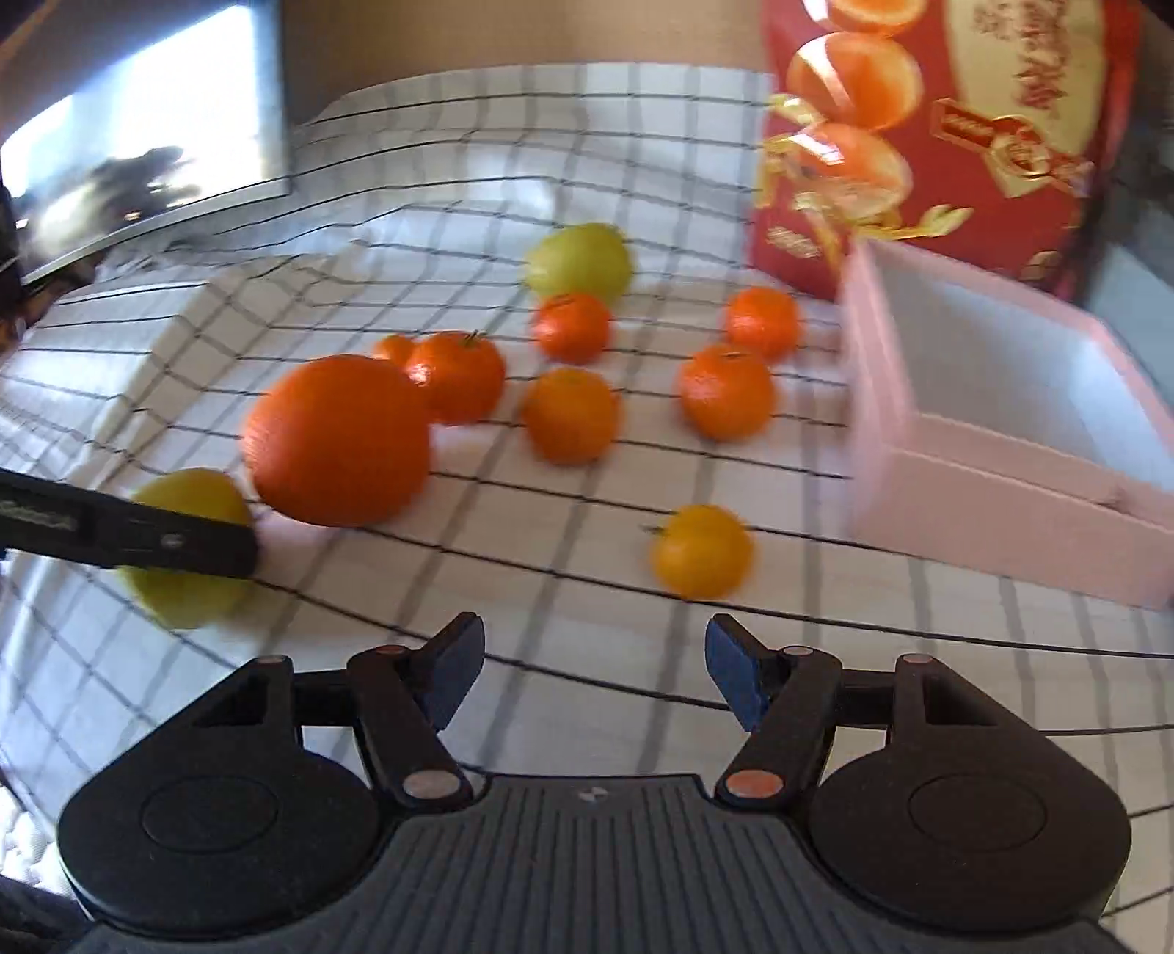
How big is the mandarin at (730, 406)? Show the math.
Actual size ≈ 4.4 cm
Edges: (716, 344), (738, 441)
Apparent size = sqrt((738 - 716)^2 + (441 - 344)^2) = 99 px
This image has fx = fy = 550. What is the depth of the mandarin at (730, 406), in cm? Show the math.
Depth = focal length * actual size / apparent size = 550 * 4.4 / 99 = 24.4 cm
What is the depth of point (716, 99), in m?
0.347
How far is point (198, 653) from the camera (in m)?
0.173
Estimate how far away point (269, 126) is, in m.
0.312
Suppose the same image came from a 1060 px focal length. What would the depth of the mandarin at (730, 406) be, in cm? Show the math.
Depth = focal length * actual size / apparent size = 1060 * 4.4 / 99 = 47.1 cm
